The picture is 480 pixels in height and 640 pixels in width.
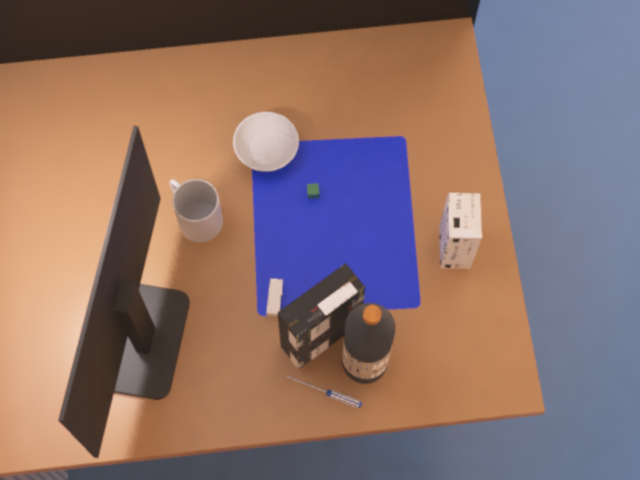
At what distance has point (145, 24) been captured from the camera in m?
2.398

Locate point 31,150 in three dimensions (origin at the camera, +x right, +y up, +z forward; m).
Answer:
(-0.592, 0.184, 2.406)

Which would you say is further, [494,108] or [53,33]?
[494,108]

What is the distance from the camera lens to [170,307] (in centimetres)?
227.7

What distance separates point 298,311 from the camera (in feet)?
6.729

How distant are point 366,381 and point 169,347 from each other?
38.3 cm

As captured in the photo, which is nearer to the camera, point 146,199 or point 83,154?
point 146,199

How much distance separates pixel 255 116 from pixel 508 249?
0.578 m

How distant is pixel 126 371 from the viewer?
2.232m

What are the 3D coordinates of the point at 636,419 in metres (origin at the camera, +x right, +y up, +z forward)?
(0.830, -0.471, 3.072)

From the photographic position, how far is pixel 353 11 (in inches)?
96.24

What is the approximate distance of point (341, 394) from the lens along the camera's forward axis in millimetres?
2217

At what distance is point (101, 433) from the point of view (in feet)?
6.765

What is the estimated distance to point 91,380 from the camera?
1920mm

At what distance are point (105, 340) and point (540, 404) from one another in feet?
2.725

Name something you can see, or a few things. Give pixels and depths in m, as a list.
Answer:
- bowl (265, 141): 2.411 m
- bottle (367, 342): 2.004 m

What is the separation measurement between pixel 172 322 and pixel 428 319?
497 millimetres

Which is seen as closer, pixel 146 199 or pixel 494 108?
pixel 146 199
